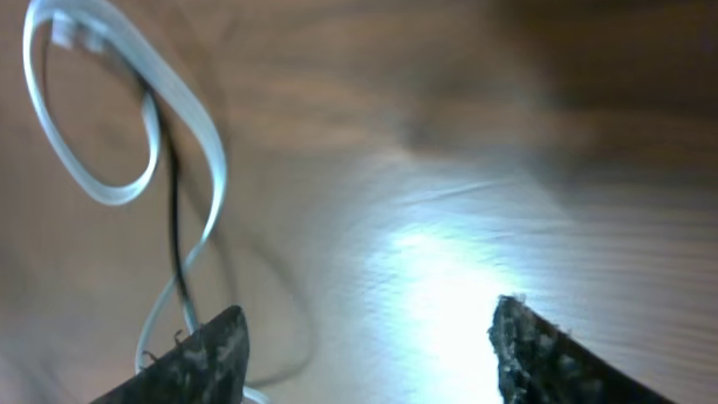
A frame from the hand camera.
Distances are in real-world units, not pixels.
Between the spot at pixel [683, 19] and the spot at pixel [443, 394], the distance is 16 centimeters.
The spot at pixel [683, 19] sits 10 centimeters from the camera.
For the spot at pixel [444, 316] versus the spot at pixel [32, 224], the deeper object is the spot at pixel [32, 224].
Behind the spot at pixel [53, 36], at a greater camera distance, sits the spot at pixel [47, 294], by 10 centimeters.
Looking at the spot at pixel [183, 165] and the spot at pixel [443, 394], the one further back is the spot at pixel [183, 165].
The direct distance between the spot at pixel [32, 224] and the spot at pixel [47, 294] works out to 6 centimeters.
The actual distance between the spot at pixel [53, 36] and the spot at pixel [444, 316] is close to 25 centimeters.
